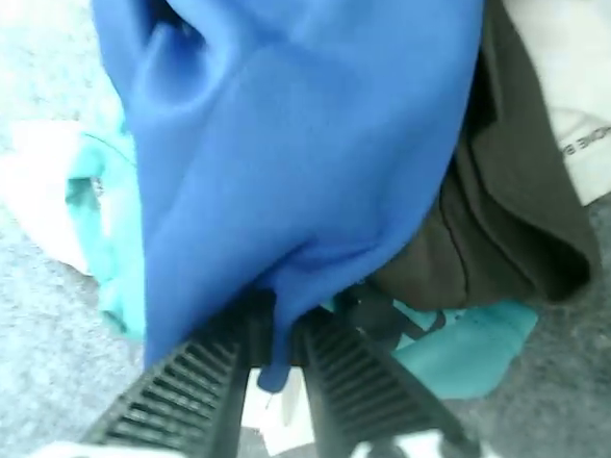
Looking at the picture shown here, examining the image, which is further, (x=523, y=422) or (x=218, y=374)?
(x=523, y=422)

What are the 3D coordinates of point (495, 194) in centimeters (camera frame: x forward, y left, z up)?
(15.8, -6.4, 1.2)

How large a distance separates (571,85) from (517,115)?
0.109 ft

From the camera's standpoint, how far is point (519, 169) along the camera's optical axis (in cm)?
16.0

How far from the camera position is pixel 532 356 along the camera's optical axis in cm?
18.4

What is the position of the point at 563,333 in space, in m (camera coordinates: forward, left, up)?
(0.182, -0.099, -0.040)

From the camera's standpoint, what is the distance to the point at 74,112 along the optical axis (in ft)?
0.799

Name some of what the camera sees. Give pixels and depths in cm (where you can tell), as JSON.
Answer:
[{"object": "teal shirt", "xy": [463, 341], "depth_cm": 17.1}, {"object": "blue shirt", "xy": [307, 134]}, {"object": "dark shirt", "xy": [494, 228], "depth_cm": 16.0}, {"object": "white shirt", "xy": [588, 123], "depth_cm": 17.4}]

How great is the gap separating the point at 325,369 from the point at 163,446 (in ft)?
0.115

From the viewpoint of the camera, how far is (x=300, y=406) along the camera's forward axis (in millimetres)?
187

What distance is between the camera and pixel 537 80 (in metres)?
0.163

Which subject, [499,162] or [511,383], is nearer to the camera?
[499,162]

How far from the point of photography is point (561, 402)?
0.180 meters

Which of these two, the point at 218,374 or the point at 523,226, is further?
the point at 523,226

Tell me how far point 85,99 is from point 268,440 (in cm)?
18.8

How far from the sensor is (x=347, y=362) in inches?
3.90

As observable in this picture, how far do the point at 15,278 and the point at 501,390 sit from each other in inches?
9.32

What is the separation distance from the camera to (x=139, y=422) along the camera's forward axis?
83mm
